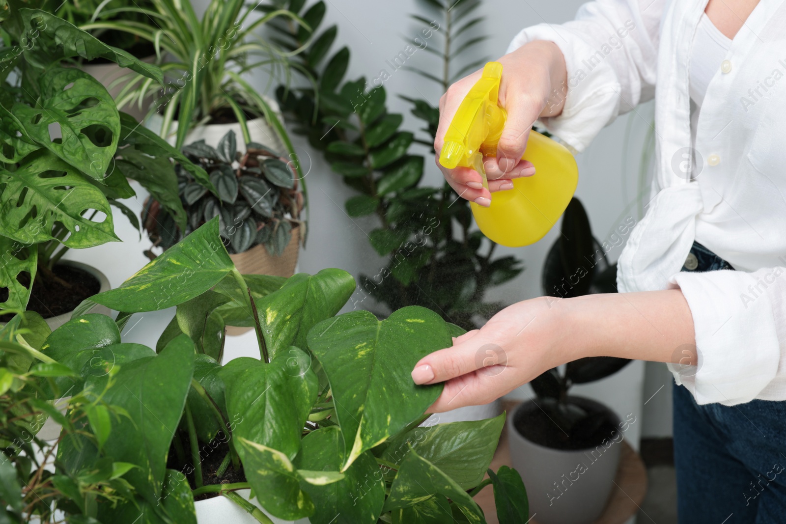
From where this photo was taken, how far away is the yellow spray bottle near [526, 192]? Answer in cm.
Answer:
The camera is 76.2 centimetres from the yellow spray bottle near [526, 192].
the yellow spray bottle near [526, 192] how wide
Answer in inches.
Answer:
About 4.3 inches.
